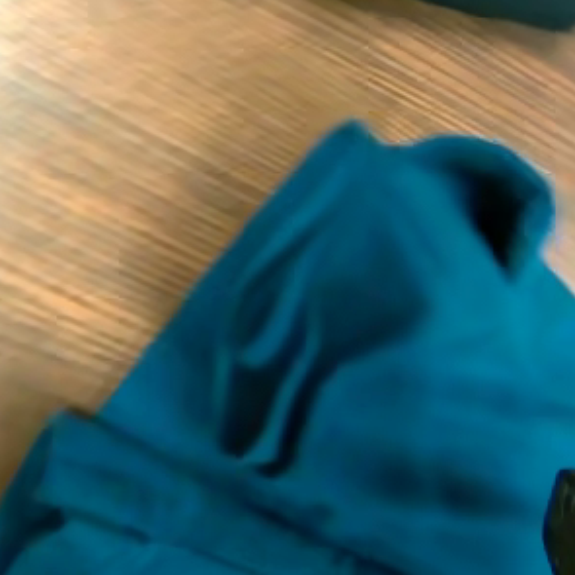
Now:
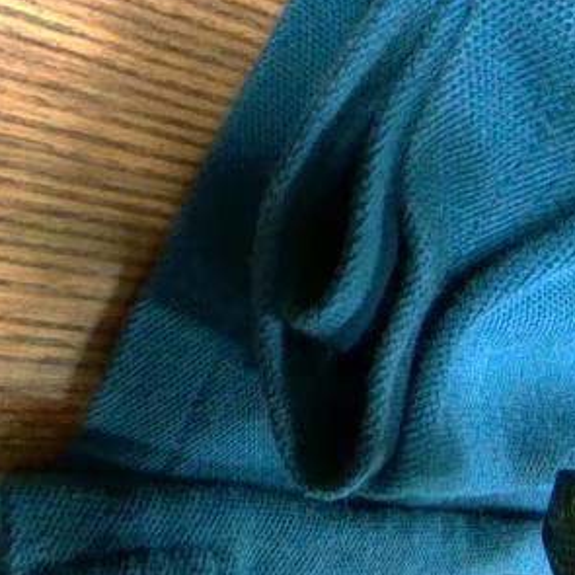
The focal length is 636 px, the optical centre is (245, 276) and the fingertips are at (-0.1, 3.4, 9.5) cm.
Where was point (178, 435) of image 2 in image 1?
[159, 417]
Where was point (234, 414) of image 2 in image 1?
[191, 412]
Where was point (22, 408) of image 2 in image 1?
[78, 380]
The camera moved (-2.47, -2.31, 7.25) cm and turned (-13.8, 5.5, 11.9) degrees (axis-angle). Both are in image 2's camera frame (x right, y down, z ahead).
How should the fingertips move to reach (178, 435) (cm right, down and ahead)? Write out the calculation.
In image 1: (159, 417)
Lens distortion: small
Without the rotation = (159, 417) rotated by (13.8, -5.5, -11.9) degrees = (114, 284)
Disparity in y = 284 − 435 = -151 px
Pixels from centre = 284 − 276 = 8 px
Depth = (focal length × move down − pixels from centre × move ahead) / disparity = (636 × (-2.31) − 8 × 7.25) / (-151) = (-1469.16 − 58) / (-151) = -1527.16 / (-151) = 10.1 cm
Right of the camera = (x − centre x) × depth / focal length = (178 − 245) × 10.1 / 636 = -1.1 cm
Down from the camera = (y − centre y) × depth / focal length = (435 − 276) × 10.1 / 636 = 2.5 cm
Offset = (right, down, depth) − fingertips = (-1.1, 2.5, 10.1) − (-0.1, 3.4, 9.5) = (-1.0, -0.9, 0.6) cm
Between the fingers? maybe
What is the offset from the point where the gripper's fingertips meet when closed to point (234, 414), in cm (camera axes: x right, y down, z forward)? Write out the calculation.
In image 1: (191, 412)
Lens distortion: small
Without the rotation = (191, 412) rotated by (13.8, -5.5, -11.9) degrees = (144, 273)
Disparity in y = 273 − 414 = -141 px
Pixels from centre = 273 − 276 = -3 px
Depth = (focal length × move down − pixels from centre × move ahead) / disparity = (636 × (-2.31) − (-3) × 7.25) / (-141) = (-1469.16 − (-21.75)) / (-141) = -1447.41 / (-141) = 10.3 cm
Right of the camera = (x − centre x) × depth / focal length = (234 − 245) × 10.3 / 636 = -0.2 cm
Down from the camera = (y − centre y) × depth / focal length = (414 − 276) × 10.3 / 636 = 2.2 cm
Offset = (right, down, depth) − fingertips = (-0.2, 2.2, 10.3) − (-0.1, 3.4, 9.5) = (-0.1, -1.2, 0.8) cm
Between the fingers? maybe
